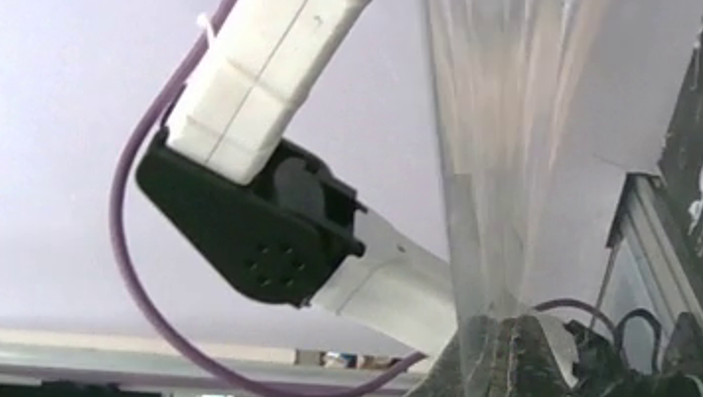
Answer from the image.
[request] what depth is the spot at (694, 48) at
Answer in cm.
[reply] 76.5 cm
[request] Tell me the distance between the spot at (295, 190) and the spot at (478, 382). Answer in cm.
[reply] 43.3 cm
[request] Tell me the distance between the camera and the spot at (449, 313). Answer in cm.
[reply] 56.8 cm
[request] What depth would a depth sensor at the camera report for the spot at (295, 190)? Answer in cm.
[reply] 53.4 cm
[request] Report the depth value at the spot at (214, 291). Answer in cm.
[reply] 98.6 cm
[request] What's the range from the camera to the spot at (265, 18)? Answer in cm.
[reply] 46.8 cm
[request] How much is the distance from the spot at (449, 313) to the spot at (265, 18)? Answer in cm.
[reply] 22.4 cm
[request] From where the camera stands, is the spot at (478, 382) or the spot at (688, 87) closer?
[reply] the spot at (478, 382)
